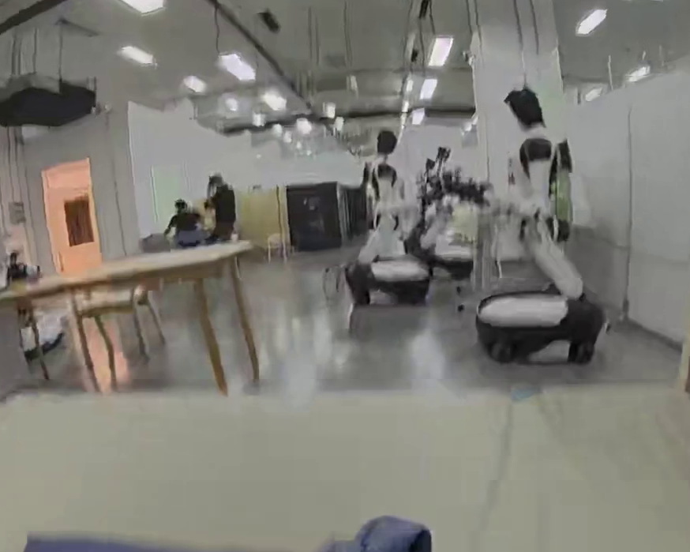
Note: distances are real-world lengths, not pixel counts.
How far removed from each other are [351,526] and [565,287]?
2.166m

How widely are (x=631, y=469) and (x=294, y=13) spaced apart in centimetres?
879.1

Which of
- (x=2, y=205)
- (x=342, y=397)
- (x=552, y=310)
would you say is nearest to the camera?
(x=342, y=397)

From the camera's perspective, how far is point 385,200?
3765 mm

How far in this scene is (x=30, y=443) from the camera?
88.5 cm

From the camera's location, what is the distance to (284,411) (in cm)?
97.7

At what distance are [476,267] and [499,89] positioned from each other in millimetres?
2504

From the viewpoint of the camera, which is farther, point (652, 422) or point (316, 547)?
point (652, 422)

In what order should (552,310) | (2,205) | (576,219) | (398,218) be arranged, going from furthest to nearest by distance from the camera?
(2,205) → (398,218) → (576,219) → (552,310)

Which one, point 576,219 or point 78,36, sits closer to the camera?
point 576,219

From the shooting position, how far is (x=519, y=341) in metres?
2.289

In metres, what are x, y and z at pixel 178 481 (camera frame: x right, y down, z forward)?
(-0.307, 0.356, 0.709)

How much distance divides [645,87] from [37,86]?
6.950 metres

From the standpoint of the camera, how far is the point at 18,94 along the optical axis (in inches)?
199.27

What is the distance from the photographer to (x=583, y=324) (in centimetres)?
218.7

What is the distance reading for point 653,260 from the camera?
8.326 feet

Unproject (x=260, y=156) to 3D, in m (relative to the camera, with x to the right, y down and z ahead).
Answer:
(-1.561, -2.279, 8.278)

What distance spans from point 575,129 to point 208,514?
3.883 m

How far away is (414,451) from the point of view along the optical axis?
0.761 metres

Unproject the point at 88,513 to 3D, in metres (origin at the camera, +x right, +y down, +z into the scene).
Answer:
(-0.449, 0.379, 0.607)

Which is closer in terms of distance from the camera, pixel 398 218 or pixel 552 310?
pixel 552 310

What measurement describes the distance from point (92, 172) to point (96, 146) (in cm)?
43.5

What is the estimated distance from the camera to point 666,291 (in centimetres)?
241.3
